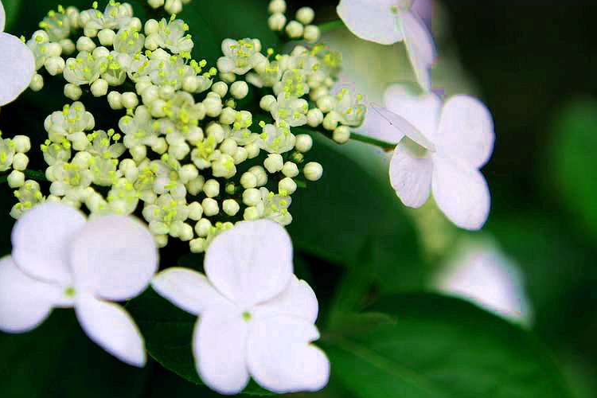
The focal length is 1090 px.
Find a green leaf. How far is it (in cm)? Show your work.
Position in the image: (354, 220)
Endpoints: (305, 157), (421, 286)
Span in pixels = √((421 - 305)² + (286 - 157)²) = 173 px
Real span ≈ 3.4 cm
Depth = focal length · real span / span in pixels = 1090 · 3.4 / 173 = 21.4 cm
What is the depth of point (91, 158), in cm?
16.4
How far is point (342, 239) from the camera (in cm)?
20.8
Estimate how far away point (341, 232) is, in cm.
20.8
